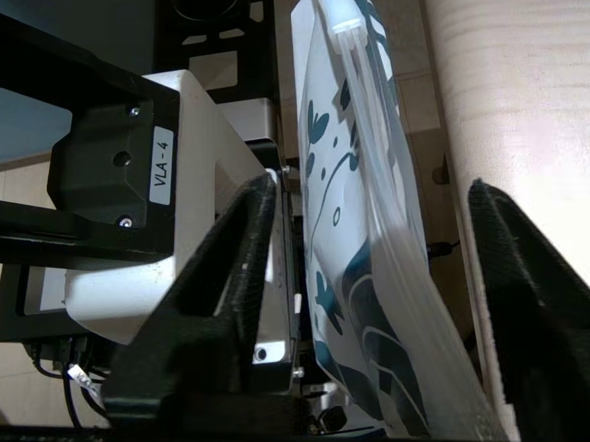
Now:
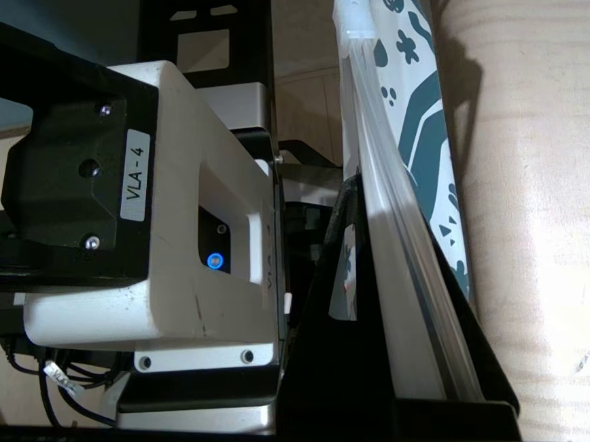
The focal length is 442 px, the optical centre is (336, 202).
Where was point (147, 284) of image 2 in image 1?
[172, 260]
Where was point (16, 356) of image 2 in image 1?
[41, 361]
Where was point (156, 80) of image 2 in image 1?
[177, 85]
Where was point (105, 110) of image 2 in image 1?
[134, 111]
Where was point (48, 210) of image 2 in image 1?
[87, 195]
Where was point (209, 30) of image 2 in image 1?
[218, 53]
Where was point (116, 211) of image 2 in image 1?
[146, 195]
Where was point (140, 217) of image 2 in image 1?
[166, 201]
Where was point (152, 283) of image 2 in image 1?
[177, 260]
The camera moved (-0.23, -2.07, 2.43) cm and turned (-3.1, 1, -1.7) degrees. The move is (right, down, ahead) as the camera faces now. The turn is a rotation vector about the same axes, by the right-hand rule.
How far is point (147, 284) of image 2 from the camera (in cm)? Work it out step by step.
Same point in image 1: (172, 260)
Lens distortion: small
With the camera's turn undone = (172, 260) rotated by (3.1, -1, 1.7) degrees = (163, 231)
Shift in y = 231 - 284 = -53 px
Pixels from centre = 231 - 202 = 29 px
Depth = (focal length × move down - pixels from centre × move ahead) / shift = (442 × (-2.07) - 29 × 2.43) / (-53) = (-914.94 - 70.47) / (-53) = -985.41 / (-53) = 18.6 cm
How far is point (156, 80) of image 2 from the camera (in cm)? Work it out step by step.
Same point in image 1: (177, 85)
Lens distortion: small
With the camera's turn undone = (177, 85) rotated by (3.1, -1, 1.7) degrees = (170, 53)
Shift in y = 53 - 80 = -27 px
Pixels from centre = 53 - 202 = -149 px
Depth = (focal length × move down - pixels from centre × move ahead) / shift = (442 × (-2.07) - (-149) × 2.43) / (-27) = (-914.94 - (-362.07)) / (-27) = -552.87 / (-27) = 20.5 cm
